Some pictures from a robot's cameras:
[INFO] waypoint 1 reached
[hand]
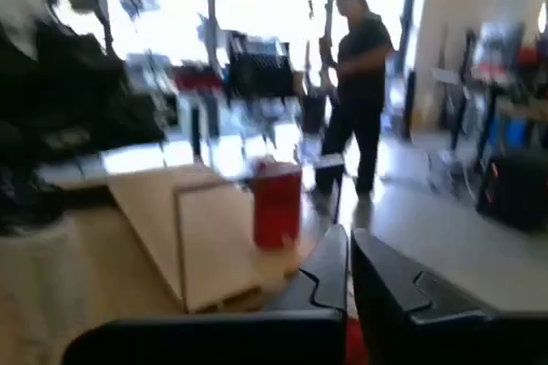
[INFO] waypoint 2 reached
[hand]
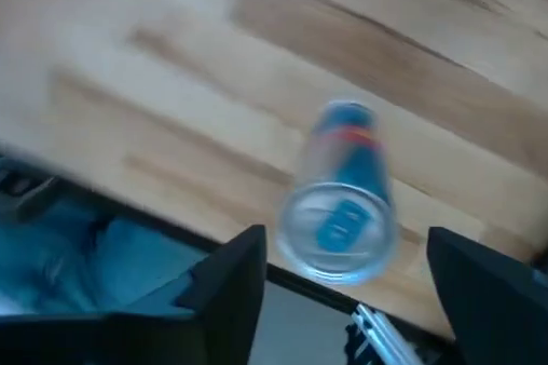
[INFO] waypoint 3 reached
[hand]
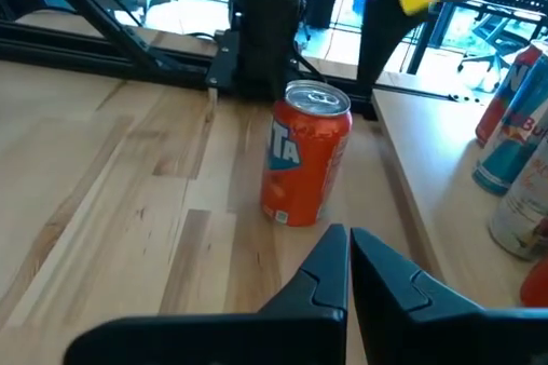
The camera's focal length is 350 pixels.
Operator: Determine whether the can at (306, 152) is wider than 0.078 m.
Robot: No.
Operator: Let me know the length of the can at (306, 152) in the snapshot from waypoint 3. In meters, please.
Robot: I'd guess 0.13 m.
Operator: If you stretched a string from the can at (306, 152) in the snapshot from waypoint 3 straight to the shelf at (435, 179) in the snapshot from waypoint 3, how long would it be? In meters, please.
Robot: Somewhere around 0.16 m.
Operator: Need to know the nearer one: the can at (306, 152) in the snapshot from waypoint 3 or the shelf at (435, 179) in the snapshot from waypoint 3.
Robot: I'd say the can.
